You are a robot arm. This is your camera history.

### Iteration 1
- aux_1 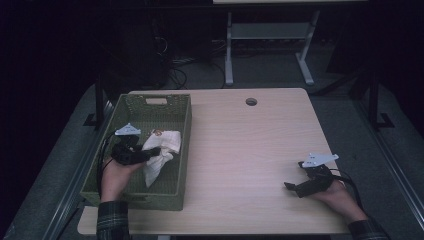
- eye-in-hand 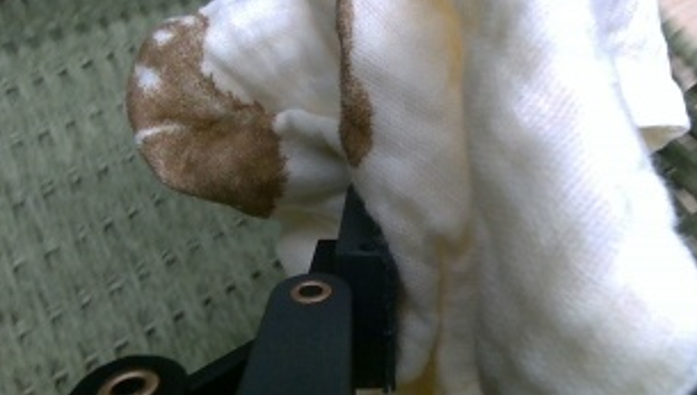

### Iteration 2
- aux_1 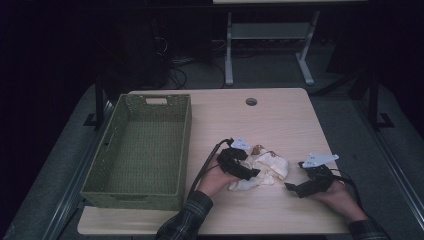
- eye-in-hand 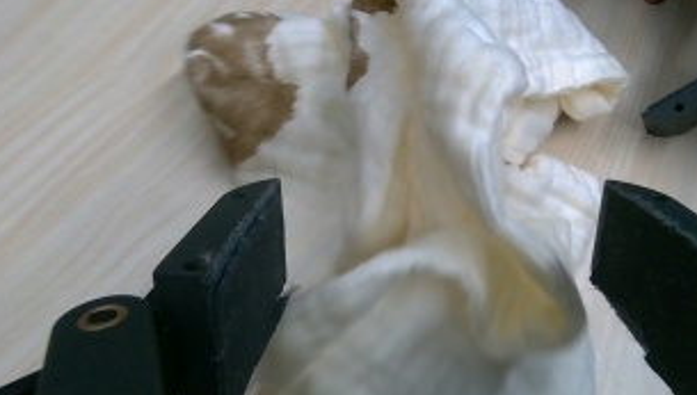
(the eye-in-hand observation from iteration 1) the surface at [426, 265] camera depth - 8cm
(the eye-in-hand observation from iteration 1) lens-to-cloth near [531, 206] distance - 6cm
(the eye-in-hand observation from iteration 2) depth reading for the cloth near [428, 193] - 11cm
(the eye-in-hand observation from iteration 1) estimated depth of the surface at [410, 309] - 9cm
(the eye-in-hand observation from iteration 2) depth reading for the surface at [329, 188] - 16cm
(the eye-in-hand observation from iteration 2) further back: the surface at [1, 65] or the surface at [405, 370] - the surface at [1, 65]
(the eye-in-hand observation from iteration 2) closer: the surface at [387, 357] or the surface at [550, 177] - the surface at [387, 357]
